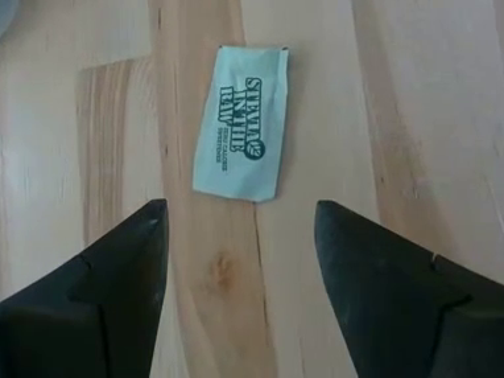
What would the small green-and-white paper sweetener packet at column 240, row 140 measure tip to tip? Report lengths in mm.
I make the small green-and-white paper sweetener packet at column 240, row 140 about 61 millimetres.
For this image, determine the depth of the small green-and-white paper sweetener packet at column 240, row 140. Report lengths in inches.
Somewhere near 6.9 inches.
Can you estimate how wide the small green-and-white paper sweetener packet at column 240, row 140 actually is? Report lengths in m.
About 0.034 metres.
